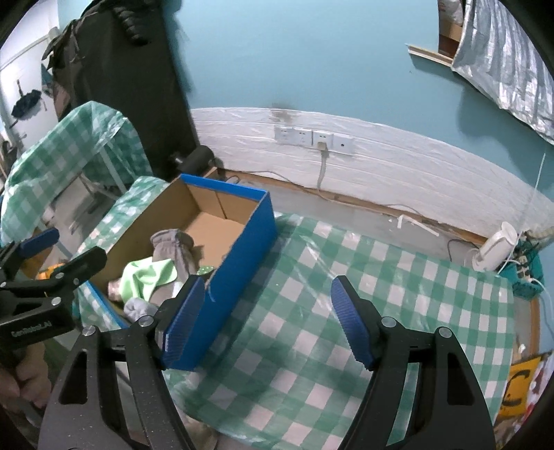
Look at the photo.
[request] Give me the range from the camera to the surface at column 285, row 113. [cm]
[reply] It's roughly 78.7 cm from the lens.
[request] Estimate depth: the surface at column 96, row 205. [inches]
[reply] It's roughly 49.0 in from the lens.
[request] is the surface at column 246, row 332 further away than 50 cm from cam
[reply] no
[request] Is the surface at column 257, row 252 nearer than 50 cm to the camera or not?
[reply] yes
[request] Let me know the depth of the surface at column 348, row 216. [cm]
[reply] It's about 91.7 cm away.
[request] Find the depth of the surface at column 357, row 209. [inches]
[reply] Approximately 36.5 in.
